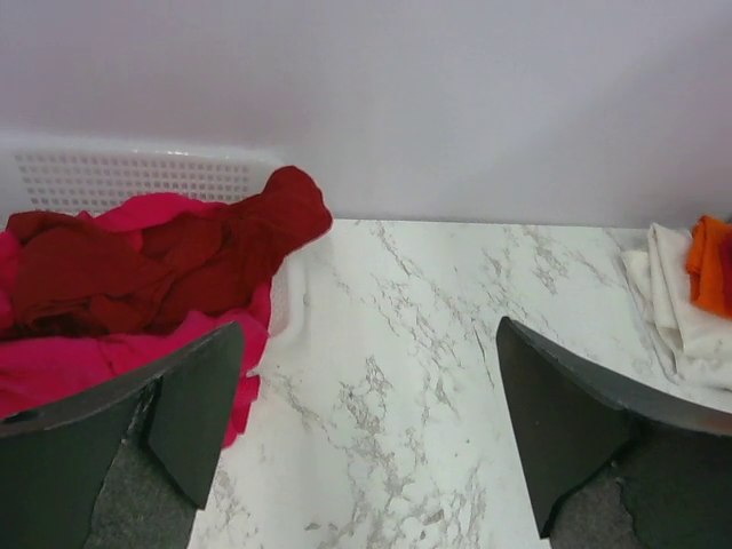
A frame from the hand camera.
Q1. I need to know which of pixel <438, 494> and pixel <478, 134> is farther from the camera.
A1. pixel <478, 134>

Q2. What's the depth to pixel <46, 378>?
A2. 35.5 cm

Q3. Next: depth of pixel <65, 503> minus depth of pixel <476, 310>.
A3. -55.9 cm

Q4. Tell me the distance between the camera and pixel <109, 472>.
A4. 7.4 cm

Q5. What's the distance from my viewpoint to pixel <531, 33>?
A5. 47.0 cm

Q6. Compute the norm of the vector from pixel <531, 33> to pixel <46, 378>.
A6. 55.9 cm

